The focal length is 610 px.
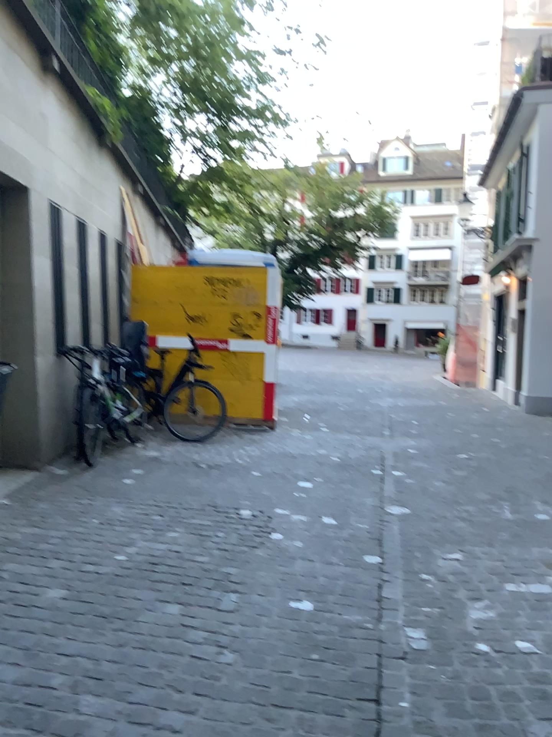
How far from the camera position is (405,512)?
437cm

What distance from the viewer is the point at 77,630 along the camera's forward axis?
98.4 inches

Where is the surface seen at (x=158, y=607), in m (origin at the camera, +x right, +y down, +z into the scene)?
(-0.52, 1.11, 2.75)

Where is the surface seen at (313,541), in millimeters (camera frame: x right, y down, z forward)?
(236, 1105, 3744)

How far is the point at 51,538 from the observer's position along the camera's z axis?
356cm

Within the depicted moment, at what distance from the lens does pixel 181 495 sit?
15.0 feet

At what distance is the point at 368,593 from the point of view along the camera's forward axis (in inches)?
120

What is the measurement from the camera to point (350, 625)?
2709 millimetres

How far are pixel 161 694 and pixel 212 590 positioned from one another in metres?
0.84

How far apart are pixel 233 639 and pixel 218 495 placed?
6.90ft

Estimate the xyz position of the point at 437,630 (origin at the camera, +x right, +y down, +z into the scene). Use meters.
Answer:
(0.71, 1.18, 2.68)

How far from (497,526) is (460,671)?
186 centimetres

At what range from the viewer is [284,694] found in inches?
86.1

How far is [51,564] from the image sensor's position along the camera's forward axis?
3170 millimetres

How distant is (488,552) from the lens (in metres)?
3.60
